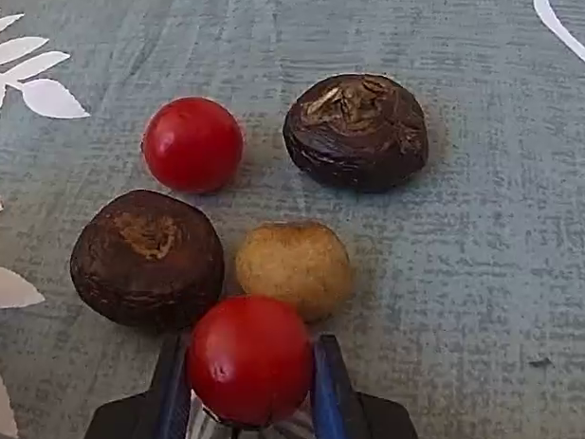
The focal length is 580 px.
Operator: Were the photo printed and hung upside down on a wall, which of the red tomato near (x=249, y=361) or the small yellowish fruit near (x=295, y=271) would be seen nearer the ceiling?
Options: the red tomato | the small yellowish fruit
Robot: the red tomato
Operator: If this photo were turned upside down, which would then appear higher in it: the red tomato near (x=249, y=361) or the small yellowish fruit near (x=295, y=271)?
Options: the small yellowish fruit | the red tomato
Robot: the red tomato
